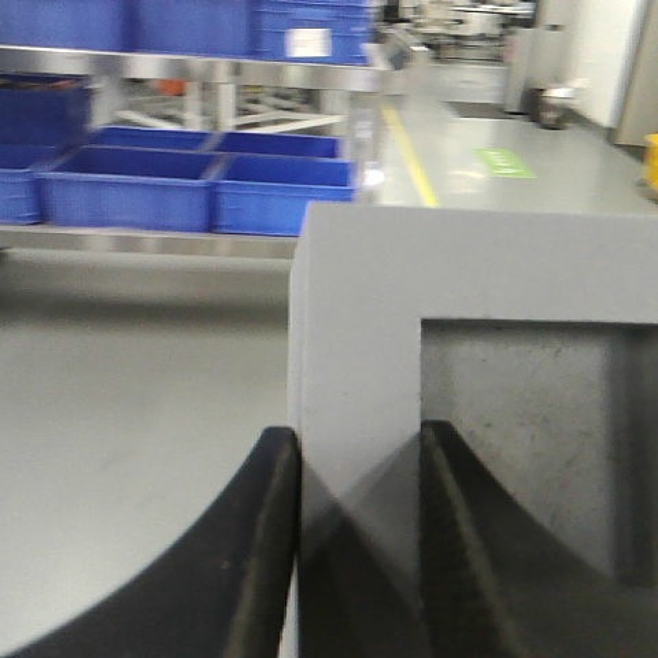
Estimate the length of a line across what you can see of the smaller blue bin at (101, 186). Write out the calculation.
Real size ≈ 47.6 cm
Edge pixels: (41, 184), (209, 192)
Size in the image = sqrt((209 - 41)^2 + (192 - 184)^2) = 168 px
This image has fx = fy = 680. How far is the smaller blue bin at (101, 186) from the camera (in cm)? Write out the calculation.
Depth = focal length * real size / size in the image = 680 * 47.6 / 168 = 192.7 cm
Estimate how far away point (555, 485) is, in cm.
13.0
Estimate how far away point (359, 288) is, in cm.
11.7
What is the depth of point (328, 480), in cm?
11.2
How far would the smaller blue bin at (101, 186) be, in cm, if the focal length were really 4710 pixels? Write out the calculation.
Depth = focal length * real size / size in the image = 4710 * 47.6 / 168 = 1334.5 cm
